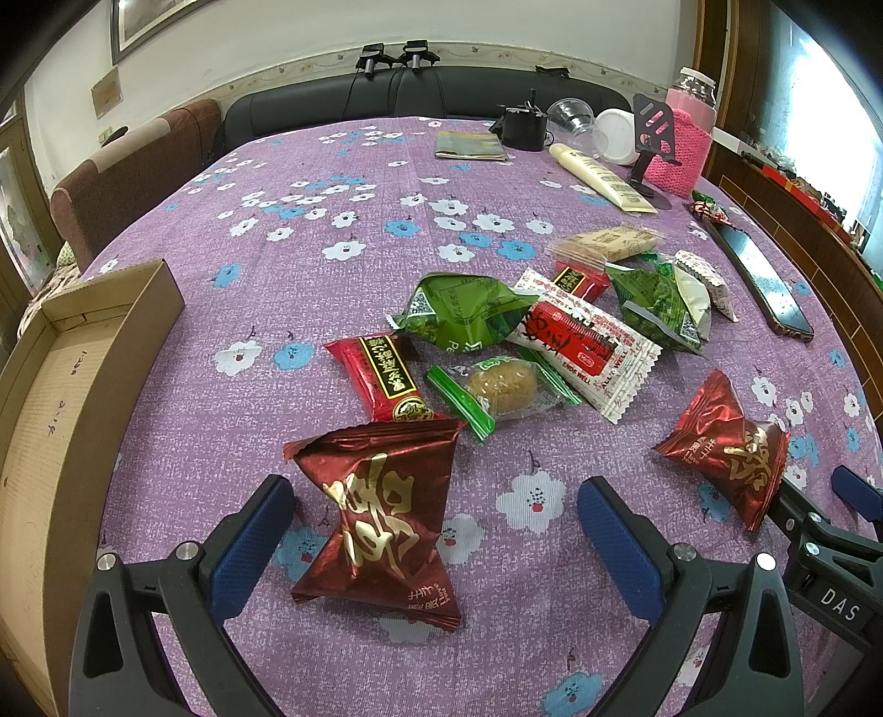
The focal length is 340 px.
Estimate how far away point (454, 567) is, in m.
0.095
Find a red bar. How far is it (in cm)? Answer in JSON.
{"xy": [384, 378], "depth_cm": 11.7}
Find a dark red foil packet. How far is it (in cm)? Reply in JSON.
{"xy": [384, 513], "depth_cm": 8.1}
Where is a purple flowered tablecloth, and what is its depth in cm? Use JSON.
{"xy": [309, 182], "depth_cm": 27.6}
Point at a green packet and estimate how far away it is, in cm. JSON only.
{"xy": [464, 315], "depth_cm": 12.1}
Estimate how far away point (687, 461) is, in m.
0.102
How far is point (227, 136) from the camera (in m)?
0.971
